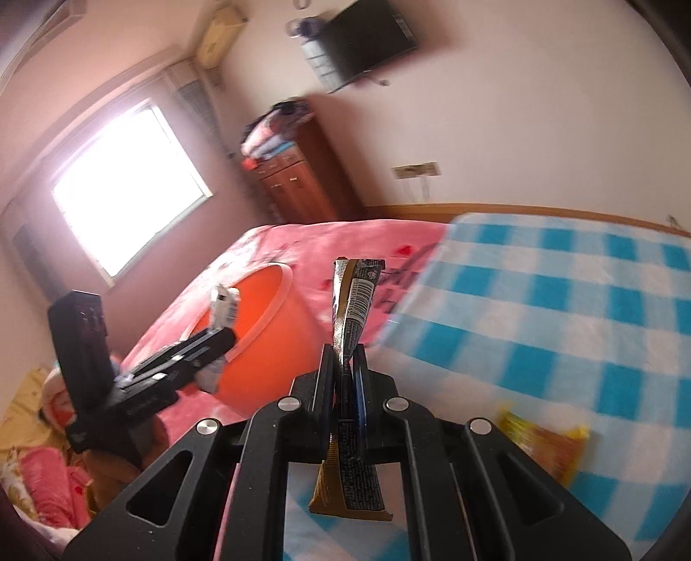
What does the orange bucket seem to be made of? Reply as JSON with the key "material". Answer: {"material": "plastic"}
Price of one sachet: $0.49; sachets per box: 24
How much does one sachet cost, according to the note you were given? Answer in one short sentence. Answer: One sachet costs $0.49.
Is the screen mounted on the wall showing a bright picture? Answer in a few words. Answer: No, it looks dark.
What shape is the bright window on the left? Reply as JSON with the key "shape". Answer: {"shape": "rectangular"}
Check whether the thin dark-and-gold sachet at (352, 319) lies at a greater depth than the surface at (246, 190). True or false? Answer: false
